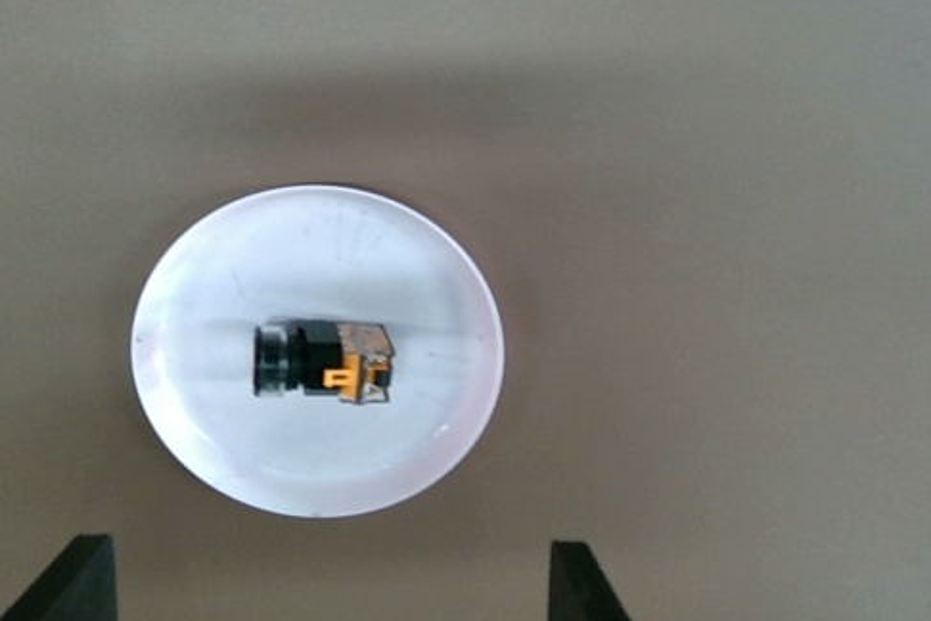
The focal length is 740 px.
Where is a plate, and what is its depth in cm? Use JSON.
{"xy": [292, 252], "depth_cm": 36.8}
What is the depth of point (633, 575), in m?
0.45
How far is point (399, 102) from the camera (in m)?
0.35
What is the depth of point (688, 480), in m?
0.43
